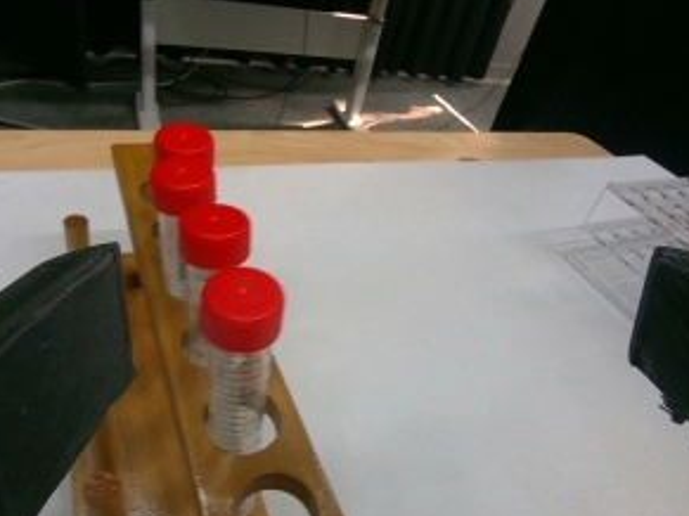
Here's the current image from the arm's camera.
Pushing it away from the image centre, which direction does the red-capped test tube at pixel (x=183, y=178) go: left or right? Answer: left
From the middle of the image, which direction, left or right, should a sideways sweep go so that it reaches the border having never met the red-capped test tube? Answer: right
After applying np.flipud to the image, which would appear lower, the red cap at pixel (x=242, y=292) or the red-capped test tube? Answer: the red-capped test tube
